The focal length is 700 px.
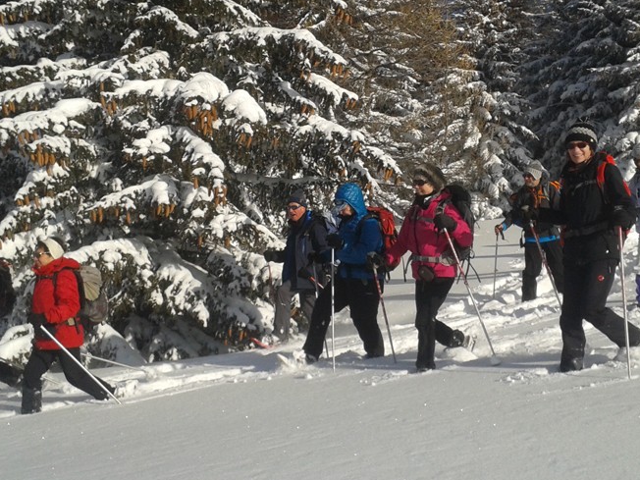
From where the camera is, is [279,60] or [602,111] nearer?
[279,60]

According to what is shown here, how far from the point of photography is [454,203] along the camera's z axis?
644 centimetres

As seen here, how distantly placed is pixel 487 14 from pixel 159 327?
23723 millimetres

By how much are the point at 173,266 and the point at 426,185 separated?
487 cm

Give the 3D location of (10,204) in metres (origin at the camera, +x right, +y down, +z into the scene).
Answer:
(-5.27, -0.61, 12.05)

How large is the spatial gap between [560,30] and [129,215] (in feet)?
88.1

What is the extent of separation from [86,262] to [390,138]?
12098 mm

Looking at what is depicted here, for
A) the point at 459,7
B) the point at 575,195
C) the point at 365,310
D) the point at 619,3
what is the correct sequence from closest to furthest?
the point at 575,195
the point at 365,310
the point at 619,3
the point at 459,7

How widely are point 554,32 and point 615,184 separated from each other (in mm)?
29059

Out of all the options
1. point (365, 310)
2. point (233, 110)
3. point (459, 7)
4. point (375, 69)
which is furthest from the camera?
point (459, 7)

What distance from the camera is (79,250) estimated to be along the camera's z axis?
937 cm

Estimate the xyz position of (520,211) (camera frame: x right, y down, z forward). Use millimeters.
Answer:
(2387, -338, 8185)

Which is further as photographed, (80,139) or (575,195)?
(80,139)

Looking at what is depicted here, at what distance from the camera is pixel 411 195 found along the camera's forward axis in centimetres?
1947

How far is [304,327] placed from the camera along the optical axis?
36.8 ft

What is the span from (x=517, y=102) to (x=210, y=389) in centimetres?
2562

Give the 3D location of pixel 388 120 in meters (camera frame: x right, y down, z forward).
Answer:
(1.90, -3.33, 19.21)

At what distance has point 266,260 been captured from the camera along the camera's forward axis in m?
10.2

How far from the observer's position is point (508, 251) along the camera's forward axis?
653 inches

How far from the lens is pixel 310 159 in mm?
10579

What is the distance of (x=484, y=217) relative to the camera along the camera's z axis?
25.7 metres

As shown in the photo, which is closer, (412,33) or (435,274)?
(435,274)

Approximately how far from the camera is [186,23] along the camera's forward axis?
1089 centimetres
